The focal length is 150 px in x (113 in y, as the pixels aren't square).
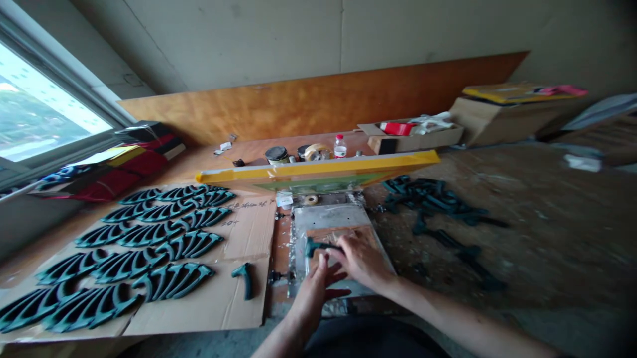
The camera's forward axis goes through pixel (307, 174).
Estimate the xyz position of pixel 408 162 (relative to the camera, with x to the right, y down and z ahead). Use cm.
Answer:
(10.4, -1.6, 15.7)

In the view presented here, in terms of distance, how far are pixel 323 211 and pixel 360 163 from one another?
0.43 meters

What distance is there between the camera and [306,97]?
1013 millimetres

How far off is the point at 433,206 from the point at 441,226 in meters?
0.09

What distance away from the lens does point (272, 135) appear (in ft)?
4.22

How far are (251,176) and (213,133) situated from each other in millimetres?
1419

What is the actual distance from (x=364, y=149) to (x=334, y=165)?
0.97m

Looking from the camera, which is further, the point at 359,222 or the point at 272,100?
the point at 272,100

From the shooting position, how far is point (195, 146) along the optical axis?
1.43 meters

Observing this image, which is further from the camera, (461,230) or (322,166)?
(461,230)

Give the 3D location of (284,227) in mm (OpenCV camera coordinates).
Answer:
(-90, 272, 588)

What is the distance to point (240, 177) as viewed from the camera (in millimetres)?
164

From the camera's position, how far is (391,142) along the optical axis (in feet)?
2.61

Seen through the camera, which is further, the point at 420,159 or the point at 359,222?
the point at 359,222

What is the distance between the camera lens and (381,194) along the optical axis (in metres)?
0.67

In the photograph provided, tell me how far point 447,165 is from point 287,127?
1.08 meters

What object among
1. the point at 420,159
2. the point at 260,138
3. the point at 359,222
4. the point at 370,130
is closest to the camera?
the point at 420,159

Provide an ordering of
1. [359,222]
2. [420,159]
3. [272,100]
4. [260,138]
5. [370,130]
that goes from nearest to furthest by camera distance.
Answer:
[420,159], [359,222], [370,130], [272,100], [260,138]

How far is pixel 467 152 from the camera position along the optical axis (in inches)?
34.89

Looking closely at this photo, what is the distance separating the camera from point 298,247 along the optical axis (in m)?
0.45

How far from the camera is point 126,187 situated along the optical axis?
1.00m

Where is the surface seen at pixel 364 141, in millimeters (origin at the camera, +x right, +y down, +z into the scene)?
(416, -322, 1114)

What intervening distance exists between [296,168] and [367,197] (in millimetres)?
592
